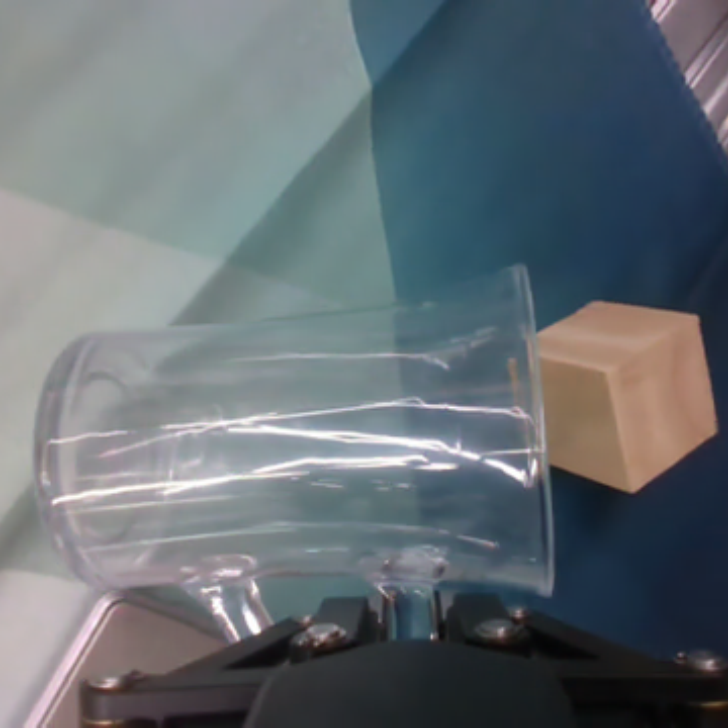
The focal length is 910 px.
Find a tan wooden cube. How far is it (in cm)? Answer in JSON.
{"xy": [621, 352], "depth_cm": 38.1}
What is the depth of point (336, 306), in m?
0.36
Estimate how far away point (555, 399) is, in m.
0.40
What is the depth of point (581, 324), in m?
0.42
